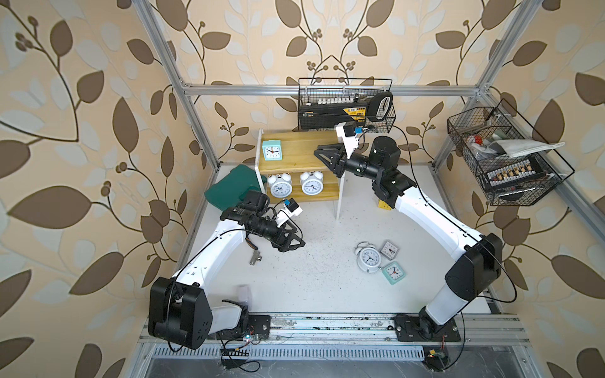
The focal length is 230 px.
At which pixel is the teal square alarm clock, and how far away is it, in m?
(273, 149), 0.758 m
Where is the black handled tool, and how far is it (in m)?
(375, 102), 0.856 m
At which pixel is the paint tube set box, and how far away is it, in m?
(528, 170), 0.660 m
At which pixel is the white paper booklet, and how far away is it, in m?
(512, 148), 0.650 m
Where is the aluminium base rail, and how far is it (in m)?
(287, 329), 0.762 m
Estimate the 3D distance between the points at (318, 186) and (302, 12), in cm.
57.9
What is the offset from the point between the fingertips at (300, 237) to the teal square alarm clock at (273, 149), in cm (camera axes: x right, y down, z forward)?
-9.0, -29.1, -1.3
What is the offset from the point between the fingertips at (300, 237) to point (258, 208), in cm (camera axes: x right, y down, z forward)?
-11.5, -10.7, -11.6
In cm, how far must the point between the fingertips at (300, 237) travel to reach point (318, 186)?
20.9
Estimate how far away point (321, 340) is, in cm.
73.8
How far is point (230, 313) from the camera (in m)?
0.61
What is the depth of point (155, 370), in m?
0.69
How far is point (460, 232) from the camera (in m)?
0.47
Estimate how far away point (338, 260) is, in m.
0.91
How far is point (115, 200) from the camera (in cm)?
64.3
